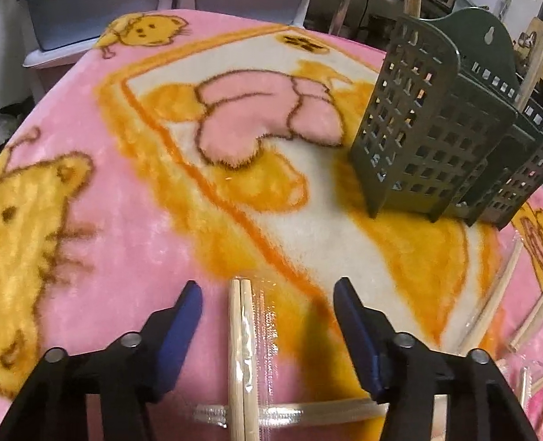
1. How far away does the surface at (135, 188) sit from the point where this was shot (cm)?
~14.7 cm
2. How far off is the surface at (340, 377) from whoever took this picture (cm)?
~10.9 cm
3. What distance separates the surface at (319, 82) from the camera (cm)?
~28.7 cm
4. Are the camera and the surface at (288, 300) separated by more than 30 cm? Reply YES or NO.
NO
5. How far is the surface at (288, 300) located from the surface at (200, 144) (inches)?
~4.7 in
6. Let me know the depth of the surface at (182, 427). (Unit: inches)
~3.3 in
